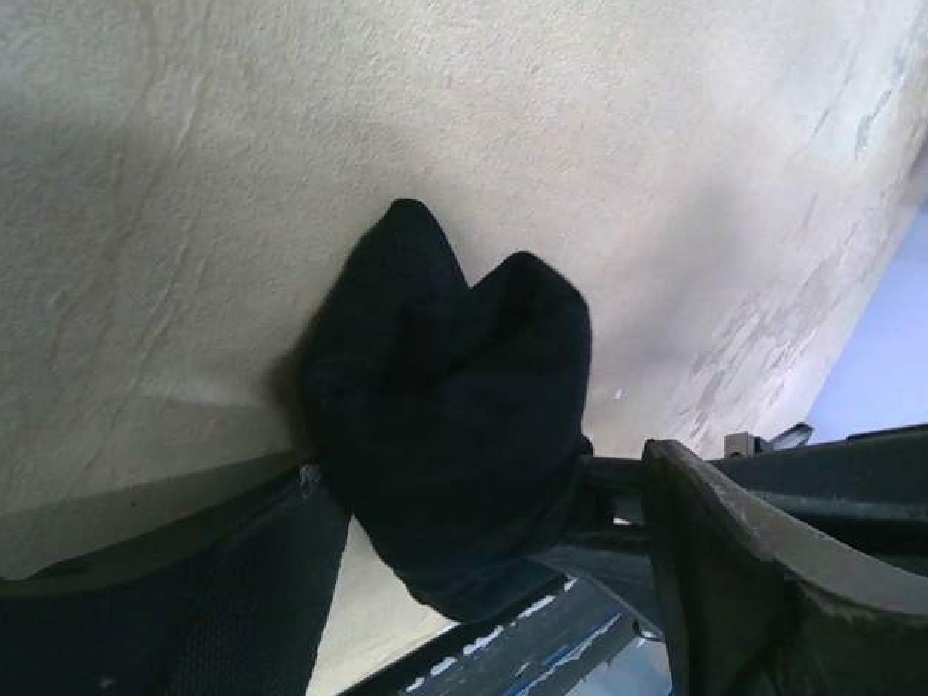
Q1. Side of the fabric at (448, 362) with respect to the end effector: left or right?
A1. left

